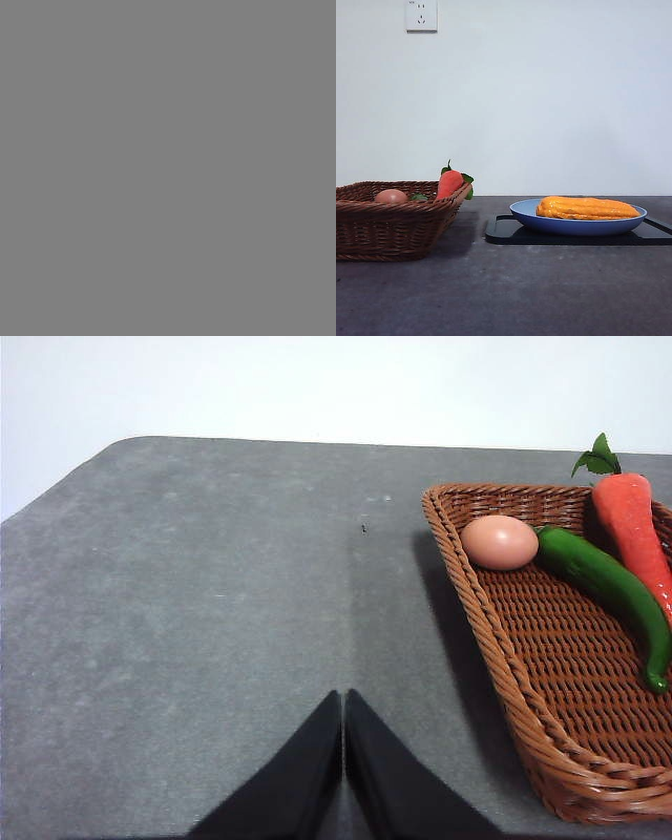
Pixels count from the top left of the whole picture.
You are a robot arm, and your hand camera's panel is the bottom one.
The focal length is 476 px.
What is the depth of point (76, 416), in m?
0.713
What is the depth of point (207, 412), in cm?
72.1
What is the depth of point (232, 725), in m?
0.279
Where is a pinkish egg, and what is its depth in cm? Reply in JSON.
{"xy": [499, 541], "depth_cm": 39.2}
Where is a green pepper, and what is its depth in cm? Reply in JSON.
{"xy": [609, 589], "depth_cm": 35.5}
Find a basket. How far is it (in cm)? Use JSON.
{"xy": [504, 672], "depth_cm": 22.9}
